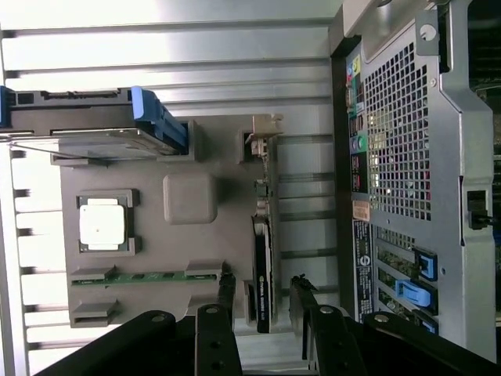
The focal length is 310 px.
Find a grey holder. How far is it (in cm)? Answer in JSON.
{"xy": [188, 195], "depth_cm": 17.2}
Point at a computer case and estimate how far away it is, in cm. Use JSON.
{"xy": [414, 157], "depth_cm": 19.5}
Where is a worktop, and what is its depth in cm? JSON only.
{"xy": [156, 55], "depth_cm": 31.3}
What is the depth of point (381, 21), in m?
0.231
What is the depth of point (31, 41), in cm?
31.1
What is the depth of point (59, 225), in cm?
31.6
